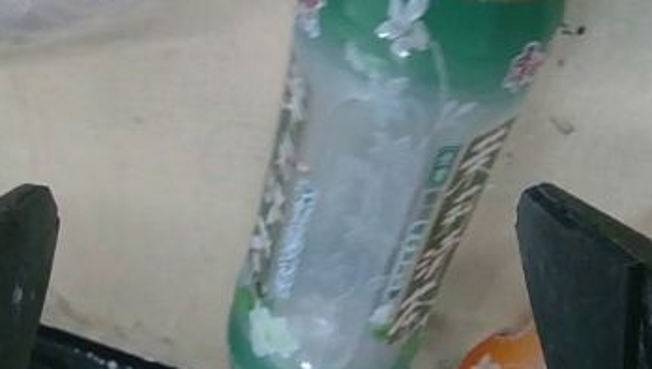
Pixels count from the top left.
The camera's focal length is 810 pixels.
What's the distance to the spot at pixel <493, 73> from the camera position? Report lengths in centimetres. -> around 18.0 centimetres
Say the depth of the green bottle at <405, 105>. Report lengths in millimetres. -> around 185 millimetres
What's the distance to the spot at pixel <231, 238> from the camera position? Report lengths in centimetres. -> around 34.2 centimetres
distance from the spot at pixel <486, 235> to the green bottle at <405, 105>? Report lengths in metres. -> around 0.102 metres
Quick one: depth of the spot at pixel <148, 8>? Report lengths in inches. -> around 11.7 inches
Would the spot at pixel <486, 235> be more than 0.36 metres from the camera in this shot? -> nope
